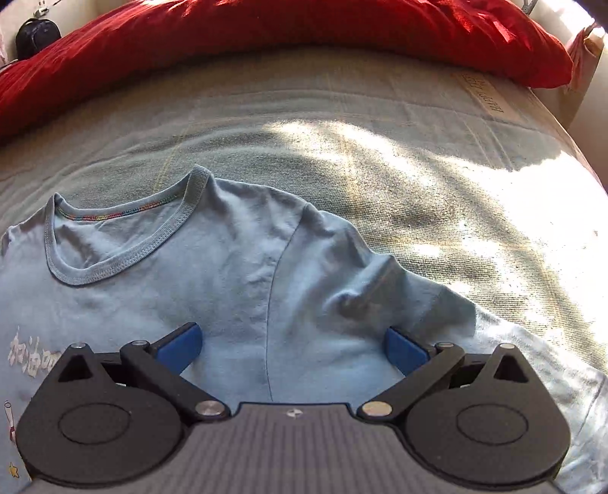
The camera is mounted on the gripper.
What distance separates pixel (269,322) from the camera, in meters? ~0.144 meters
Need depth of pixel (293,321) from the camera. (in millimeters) ~143 millimeters
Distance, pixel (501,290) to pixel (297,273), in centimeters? ~14.0 centimeters
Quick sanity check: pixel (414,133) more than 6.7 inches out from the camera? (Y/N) Y
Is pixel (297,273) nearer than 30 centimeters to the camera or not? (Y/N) Y
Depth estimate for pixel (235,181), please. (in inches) ~8.0 inches
